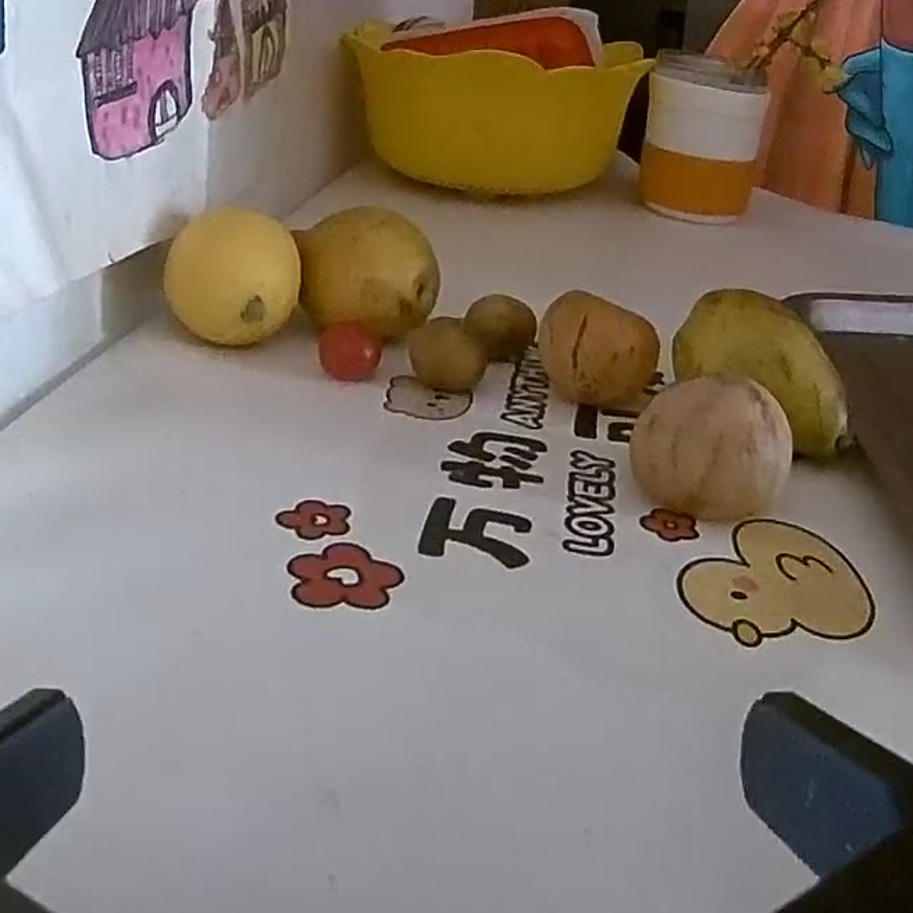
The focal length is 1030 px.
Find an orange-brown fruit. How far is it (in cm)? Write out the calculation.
Position in the image: (595, 349)
Edges: (574, 405), (618, 305)
Apparent size = √((618 - 574)² + (405 - 305)²) = 109 px
True size ≈ 4.1 cm
Depth = focal length · true size / apparent size = 1030 · 4.1 / 109 = 38.7 cm
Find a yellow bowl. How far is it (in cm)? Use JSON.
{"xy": [491, 113], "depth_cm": 60.4}
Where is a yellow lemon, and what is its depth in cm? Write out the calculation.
Position in the image: (234, 277)
Edges: (231, 207), (231, 348)
Apparent size = 348 - 207 = 141 px
True size ≈ 5.8 cm
Depth = focal length · true size / apparent size = 1030 · 5.8 / 141 = 42.4 cm
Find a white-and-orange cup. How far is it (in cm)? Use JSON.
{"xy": [703, 141], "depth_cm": 63.7}
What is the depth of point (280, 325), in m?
0.413
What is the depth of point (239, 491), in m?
0.315
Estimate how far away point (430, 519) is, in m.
0.310
